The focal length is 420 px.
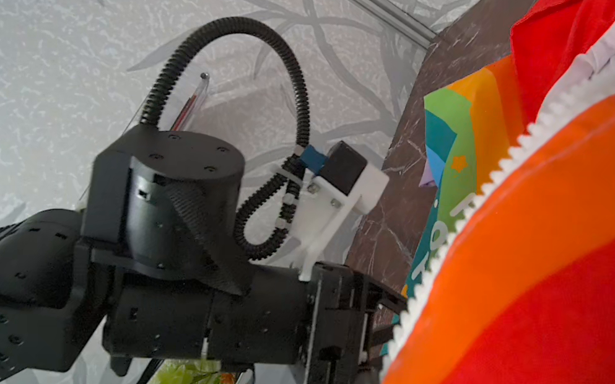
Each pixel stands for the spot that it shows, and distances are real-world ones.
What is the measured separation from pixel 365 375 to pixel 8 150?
2.489 feet

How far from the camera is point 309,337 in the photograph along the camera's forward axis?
25.1cm

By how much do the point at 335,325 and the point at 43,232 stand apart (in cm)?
17.3

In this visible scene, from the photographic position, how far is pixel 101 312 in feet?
0.867

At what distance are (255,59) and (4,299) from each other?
0.611m

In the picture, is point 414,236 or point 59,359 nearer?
point 59,359

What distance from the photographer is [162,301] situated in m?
0.255

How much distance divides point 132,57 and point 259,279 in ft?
1.939

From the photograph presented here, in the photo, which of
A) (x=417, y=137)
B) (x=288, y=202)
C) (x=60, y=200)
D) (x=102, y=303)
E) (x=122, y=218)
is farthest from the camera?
(x=60, y=200)

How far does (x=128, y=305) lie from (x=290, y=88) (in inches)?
23.34

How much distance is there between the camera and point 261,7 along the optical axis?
2.574 feet

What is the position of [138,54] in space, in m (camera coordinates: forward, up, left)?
(0.740, 0.217, 0.272)

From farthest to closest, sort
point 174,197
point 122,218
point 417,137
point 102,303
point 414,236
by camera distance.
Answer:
point 417,137, point 414,236, point 102,303, point 122,218, point 174,197

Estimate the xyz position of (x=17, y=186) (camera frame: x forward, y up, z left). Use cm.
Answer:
(70.3, 1.3, 41.5)

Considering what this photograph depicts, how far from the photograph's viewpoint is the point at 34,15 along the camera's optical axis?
0.713 m

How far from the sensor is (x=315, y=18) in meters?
0.804

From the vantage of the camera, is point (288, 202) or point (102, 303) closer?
point (102, 303)

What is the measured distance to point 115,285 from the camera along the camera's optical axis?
0.256 metres

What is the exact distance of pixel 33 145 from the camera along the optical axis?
0.708 metres

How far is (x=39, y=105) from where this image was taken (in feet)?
2.332

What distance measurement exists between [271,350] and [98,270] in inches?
4.10

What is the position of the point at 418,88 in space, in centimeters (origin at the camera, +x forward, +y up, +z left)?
(73.0, 17.7, -20.7)

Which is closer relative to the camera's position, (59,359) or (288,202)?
(59,359)
